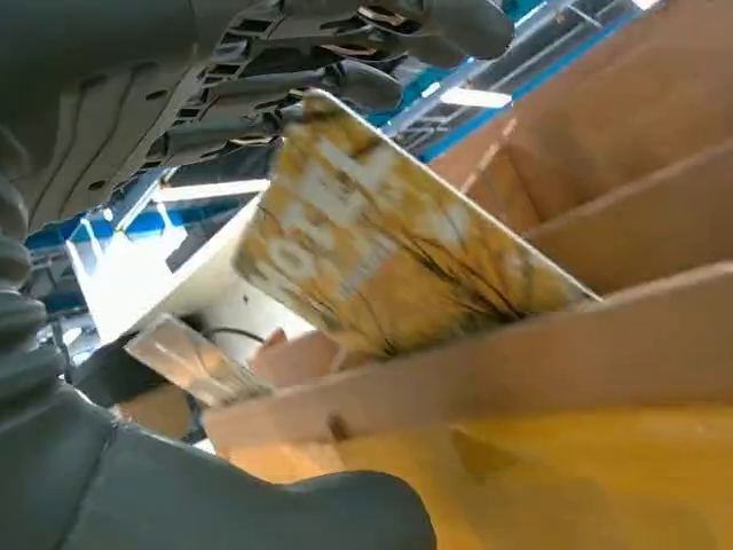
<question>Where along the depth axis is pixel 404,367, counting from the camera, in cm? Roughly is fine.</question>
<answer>9 centimetres</answer>
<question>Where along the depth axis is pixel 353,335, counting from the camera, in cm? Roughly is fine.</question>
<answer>10 centimetres</answer>
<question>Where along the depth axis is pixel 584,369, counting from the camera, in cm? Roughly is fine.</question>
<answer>6 centimetres</answer>
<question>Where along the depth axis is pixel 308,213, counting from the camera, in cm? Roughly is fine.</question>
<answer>8 centimetres</answer>
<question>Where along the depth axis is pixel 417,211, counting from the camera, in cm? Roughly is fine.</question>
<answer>7 centimetres</answer>
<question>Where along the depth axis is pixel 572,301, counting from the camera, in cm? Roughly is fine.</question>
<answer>7 centimetres</answer>
